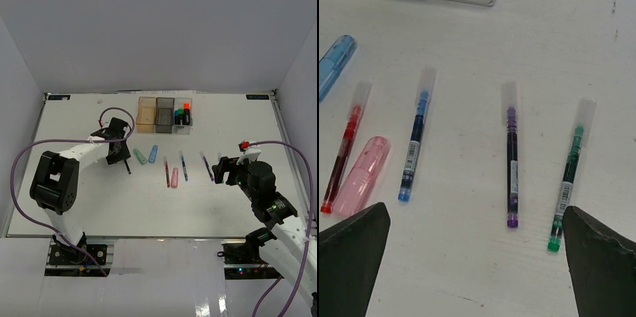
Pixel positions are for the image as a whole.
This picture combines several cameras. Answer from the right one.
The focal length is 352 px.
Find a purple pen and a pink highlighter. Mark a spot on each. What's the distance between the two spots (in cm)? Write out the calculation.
Purple pen: at (512, 164), depth ≈ 31.4 cm
Pink highlighter: at (362, 176), depth ≈ 33.0 cm
Gap in the image plane ≈ 14.0 cm
Depth gap = 33.0 - 31.4 = 1.6 cm
Distance = sqrt(gap in the image plane^2 + depth gap^2) = sqrt(14.0^2 + 1.6^2) = 14.1 cm
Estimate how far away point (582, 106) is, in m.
0.328
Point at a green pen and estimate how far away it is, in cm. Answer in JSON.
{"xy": [569, 180], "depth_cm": 30.3}
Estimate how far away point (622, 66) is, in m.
0.334
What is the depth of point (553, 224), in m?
0.296
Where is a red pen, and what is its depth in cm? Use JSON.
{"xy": [342, 157], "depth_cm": 34.9}
